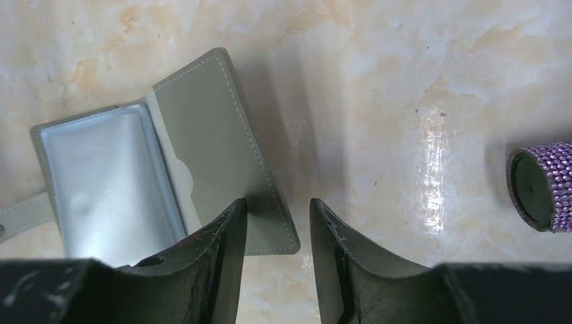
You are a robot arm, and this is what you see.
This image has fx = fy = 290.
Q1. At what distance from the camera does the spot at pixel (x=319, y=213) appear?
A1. about 0.119 meters

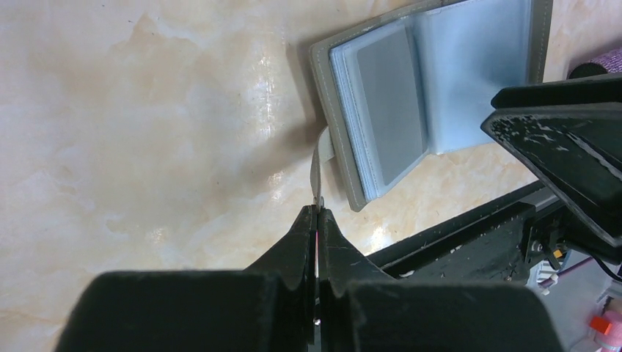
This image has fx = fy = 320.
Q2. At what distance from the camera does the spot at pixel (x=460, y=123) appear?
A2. about 0.212 meters

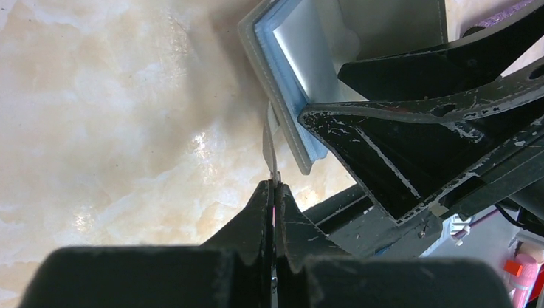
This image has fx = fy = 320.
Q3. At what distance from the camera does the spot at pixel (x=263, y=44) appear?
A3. about 0.162 meters

